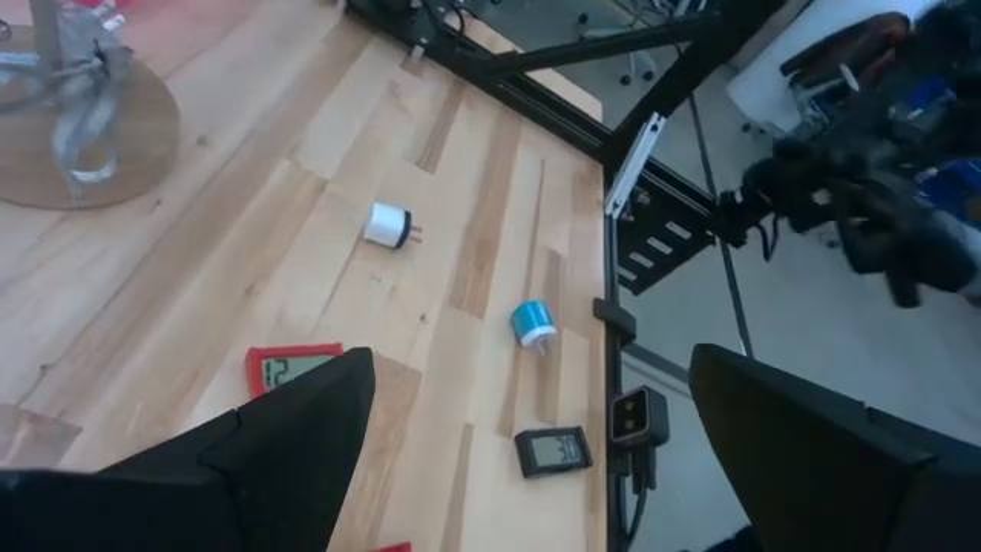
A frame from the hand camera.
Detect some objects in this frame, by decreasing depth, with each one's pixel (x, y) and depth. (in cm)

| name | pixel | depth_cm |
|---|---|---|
| black digital timer | [540, 453] | 40.4 |
| round wooden board | [147, 126] | 35.4 |

